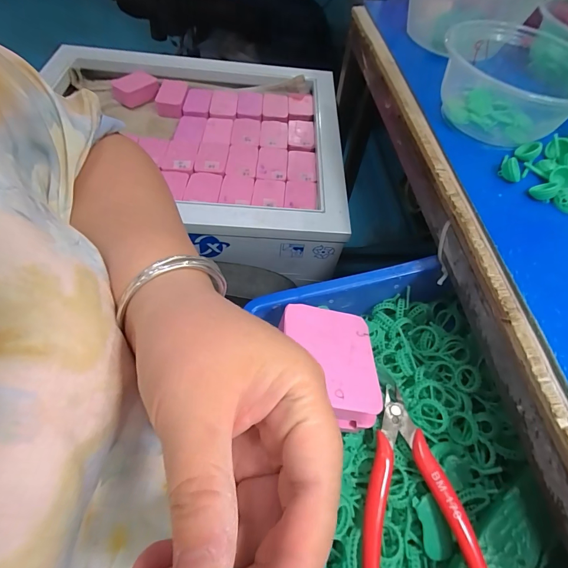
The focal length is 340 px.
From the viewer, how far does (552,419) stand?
188 millimetres

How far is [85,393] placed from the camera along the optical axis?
0.140 meters

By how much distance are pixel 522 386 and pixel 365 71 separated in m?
0.417

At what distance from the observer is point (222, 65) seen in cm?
60.3

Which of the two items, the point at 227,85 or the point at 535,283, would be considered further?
the point at 227,85

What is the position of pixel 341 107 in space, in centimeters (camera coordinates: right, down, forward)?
(14.0, -42.9, 78.1)

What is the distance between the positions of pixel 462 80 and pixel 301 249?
0.264m

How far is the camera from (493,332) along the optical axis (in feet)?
0.772

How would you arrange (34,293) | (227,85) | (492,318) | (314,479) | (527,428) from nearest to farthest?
(314,479)
(34,293)
(527,428)
(492,318)
(227,85)

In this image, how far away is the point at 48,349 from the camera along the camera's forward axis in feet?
0.426

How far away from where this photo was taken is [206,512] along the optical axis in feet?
0.322

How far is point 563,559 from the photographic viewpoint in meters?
0.231

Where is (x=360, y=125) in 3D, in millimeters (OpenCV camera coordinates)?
(198, -409, 832)

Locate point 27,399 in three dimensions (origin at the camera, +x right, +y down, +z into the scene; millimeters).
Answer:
(-87, 38, 122)

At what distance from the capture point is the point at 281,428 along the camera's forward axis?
4.80 inches

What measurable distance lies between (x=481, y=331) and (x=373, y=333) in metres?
0.092

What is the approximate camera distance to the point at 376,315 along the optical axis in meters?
0.330

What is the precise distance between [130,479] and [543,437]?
229 mm

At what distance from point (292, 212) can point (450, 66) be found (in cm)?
23.2

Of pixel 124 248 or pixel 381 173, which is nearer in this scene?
pixel 124 248

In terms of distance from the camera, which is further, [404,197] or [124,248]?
[404,197]

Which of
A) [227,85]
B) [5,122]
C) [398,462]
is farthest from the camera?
[227,85]

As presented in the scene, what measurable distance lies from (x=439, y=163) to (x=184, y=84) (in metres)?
0.517
